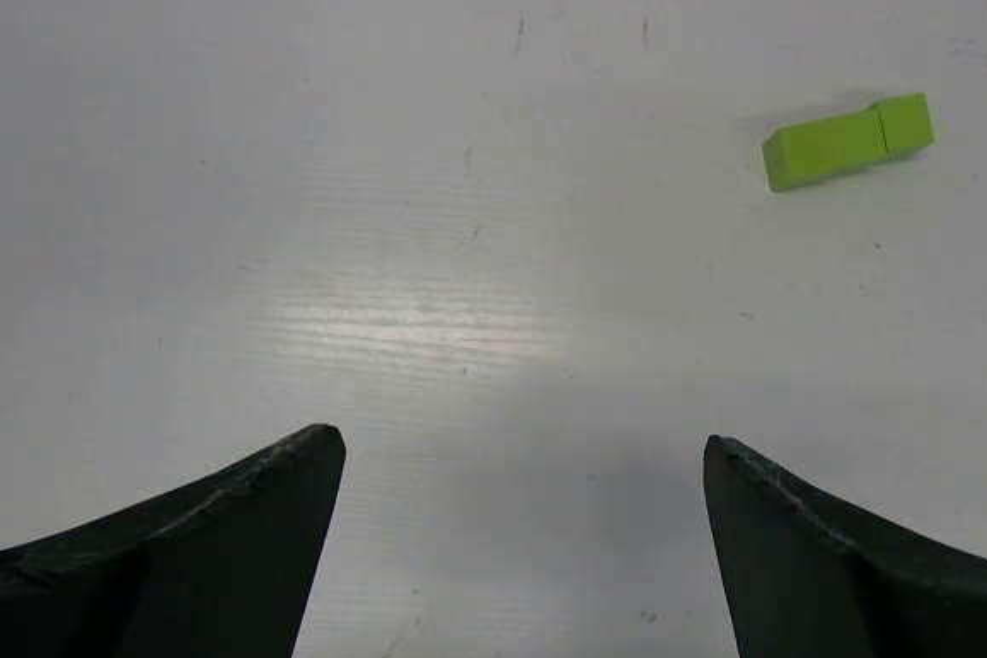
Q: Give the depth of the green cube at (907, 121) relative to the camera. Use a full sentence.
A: The camera sees the green cube at (907, 121) at a depth of 321 mm.
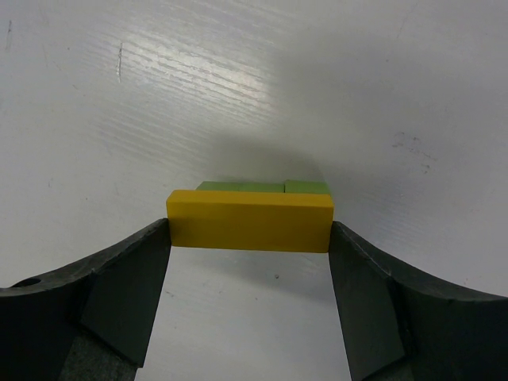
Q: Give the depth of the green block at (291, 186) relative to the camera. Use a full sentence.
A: The camera sees the green block at (291, 186) at a depth of 181 mm.
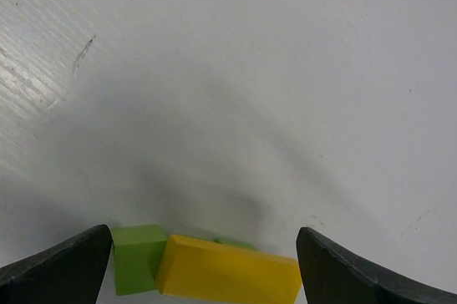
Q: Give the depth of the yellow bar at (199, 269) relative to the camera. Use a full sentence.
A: The camera sees the yellow bar at (199, 269) at a depth of 150 mm.
